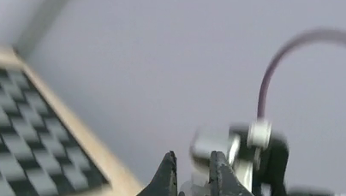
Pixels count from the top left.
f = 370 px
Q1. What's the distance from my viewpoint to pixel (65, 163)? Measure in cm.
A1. Somewhere near 62.2 cm.

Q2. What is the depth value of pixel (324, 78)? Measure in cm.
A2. Maybe 70.7 cm.

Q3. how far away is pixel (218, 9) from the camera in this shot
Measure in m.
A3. Its depth is about 0.766 m.

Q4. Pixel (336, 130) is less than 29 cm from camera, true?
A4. No

